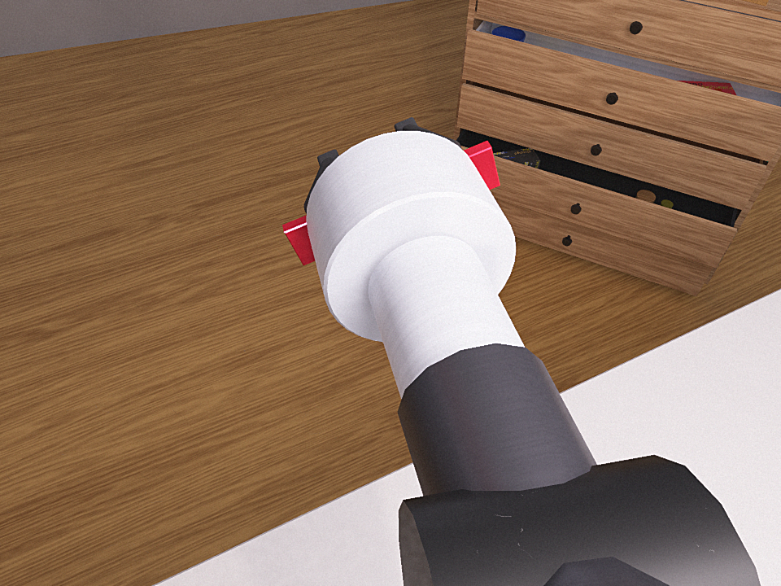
Identify whichever of the spot at pixel column 484, row 575 and the spot at pixel column 536, row 36 lies farther from the camera.
Answer: spot at pixel column 536, row 36
Camera distance of the spot at pixel column 619, row 216? Report lengths in cm. Number only.
Answer: 173.7
Give me the direct distance from the spot at pixel column 350, row 204 to the spot at pixel column 536, row 36. Report lengths in cm. Number only.
Answer: 167.4
Relative to the camera, is the spot at pixel column 429, row 177 nearer than the spot at pixel column 349, row 339? (Y/N)
Answer: Y
Please verify whether the lens is less than 15 centimeters from the spot at pixel column 350, row 204. (Y/N)
Answer: N
Checking: how far is the spot at pixel column 411, row 283 from my camera right now? Report lengths in cm. Number only.
Answer: 23.3
